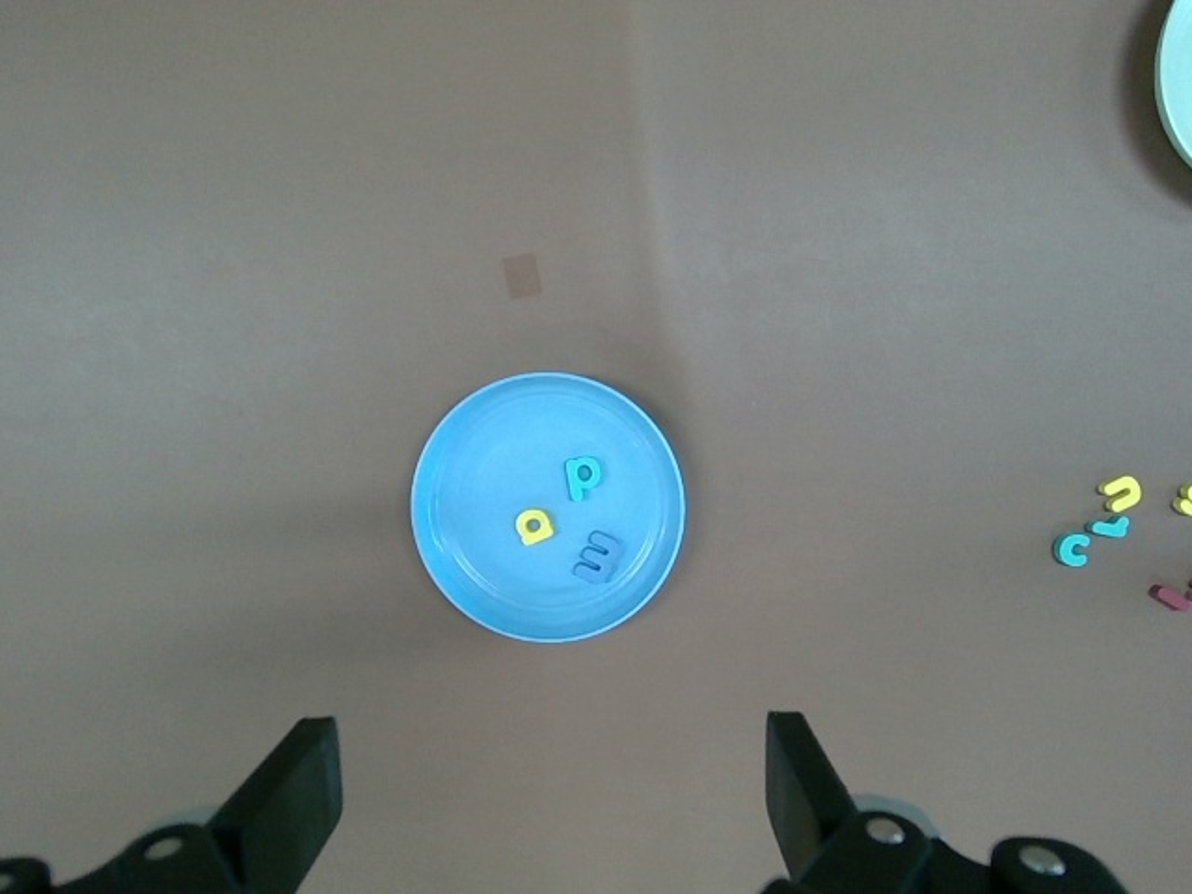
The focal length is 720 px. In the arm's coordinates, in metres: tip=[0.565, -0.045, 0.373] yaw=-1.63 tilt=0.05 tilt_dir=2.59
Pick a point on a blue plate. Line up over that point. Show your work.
Blue plate: pixel (548, 507)
Going straight down, the gripper lands at: (599, 475)
Error right in the picture ≈ -0.038 m
Error up in the picture ≈ -0.024 m
Picture right, in the arm's axes = (cos(yaw), sin(yaw)) = (cos(-1.63), sin(-1.63)) = (-0.059, -0.998)
Picture up, in the arm's axes = (-sin(yaw), cos(yaw)) = (0.998, -0.059)
Move = error right × picture right + error up × picture up = -0.038 × (-0.059, -0.998) + (-0.024) × (0.998, -0.059) = (-0.022, 0.039) m
Goal = tip + move = (0.565, -0.045) + (-0.022, 0.039) = (0.543, -0.006) m
Distance to move = √((-0.022)² + 0.039²) = 0.045 m
Lined up before the move (within 0.02 m)? 0.045 ≥ 0.02, so no
